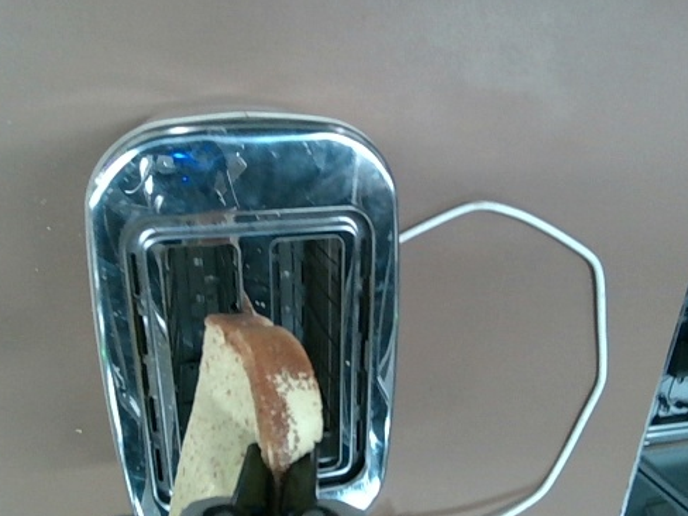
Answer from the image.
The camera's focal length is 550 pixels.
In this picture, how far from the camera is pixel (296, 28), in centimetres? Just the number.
40.8
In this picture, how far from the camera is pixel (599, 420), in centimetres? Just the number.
61.1
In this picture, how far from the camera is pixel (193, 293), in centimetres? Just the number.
27.0
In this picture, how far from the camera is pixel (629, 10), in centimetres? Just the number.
48.0
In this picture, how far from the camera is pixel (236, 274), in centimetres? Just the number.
26.7
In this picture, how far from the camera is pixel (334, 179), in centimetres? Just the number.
26.3
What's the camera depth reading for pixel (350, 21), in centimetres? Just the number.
41.8
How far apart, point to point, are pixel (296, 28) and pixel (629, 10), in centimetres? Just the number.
29.0
